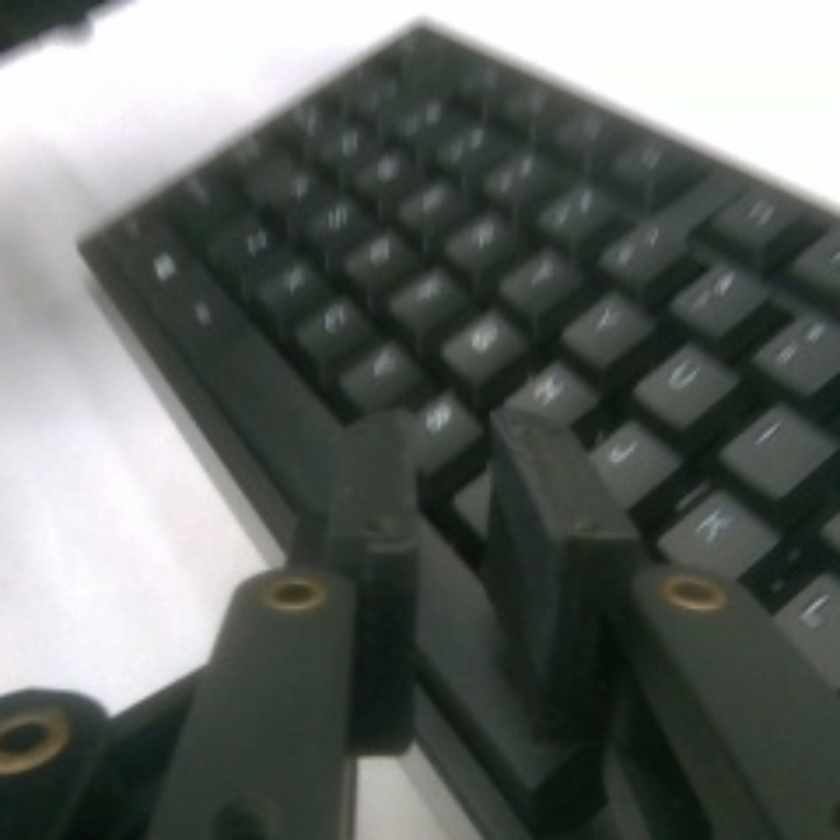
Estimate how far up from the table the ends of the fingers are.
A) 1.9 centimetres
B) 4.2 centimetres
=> B
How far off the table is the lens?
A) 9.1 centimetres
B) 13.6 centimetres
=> B
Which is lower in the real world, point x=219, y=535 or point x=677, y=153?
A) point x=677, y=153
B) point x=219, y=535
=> B
